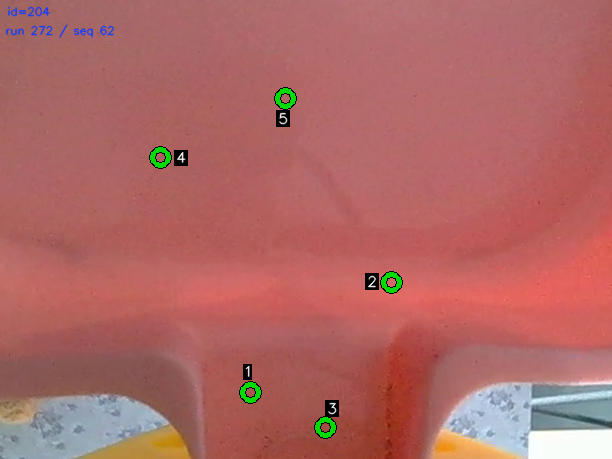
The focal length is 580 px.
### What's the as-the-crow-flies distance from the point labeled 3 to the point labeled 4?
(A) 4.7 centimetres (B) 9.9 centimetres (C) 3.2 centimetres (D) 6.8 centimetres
(A)

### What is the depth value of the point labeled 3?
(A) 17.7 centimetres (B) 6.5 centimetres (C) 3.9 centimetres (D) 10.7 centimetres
(B)

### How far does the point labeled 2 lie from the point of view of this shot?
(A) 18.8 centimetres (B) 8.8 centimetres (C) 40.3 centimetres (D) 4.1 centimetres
(B)

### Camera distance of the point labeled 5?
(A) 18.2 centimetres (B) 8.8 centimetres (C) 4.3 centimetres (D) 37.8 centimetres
(B)

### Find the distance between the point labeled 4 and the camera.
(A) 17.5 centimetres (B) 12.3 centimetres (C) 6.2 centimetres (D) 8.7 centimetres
(D)

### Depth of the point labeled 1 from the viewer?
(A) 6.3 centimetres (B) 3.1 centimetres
(A)

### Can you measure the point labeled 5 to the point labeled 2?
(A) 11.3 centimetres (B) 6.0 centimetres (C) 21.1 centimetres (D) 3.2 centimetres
(D)

